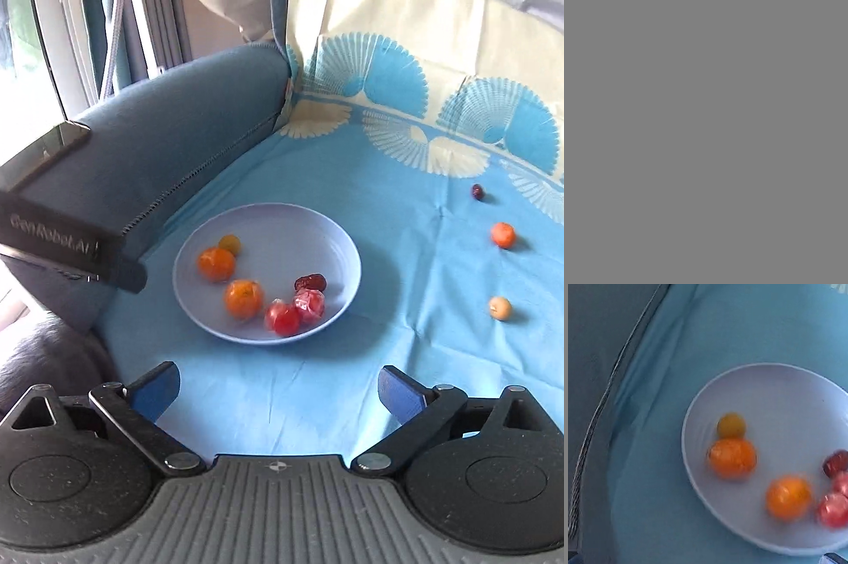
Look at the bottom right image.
What is the depth value of the small yellow fruit at (731, 424)? A rough figure will do. 325 mm
distance from camera to the spot at pixel (744, 330)? A rough figure will do. 436 mm
Tell me if the pale lilac plate at (786, 397) is nearer to the camera than 200 mm. (Y/N) N
depth from camera for the dark red date at (837, 462)
A rough figure will do. 315 mm
Is the spot at pixel (833, 329) in front of the spot at pixel (726, 540), as seen from the camera? (Y/N) N
Q: distance between the pale lilac plate at (786, 397) and the small yellow fruit at (731, 424)? A rough figure will do. 76 mm
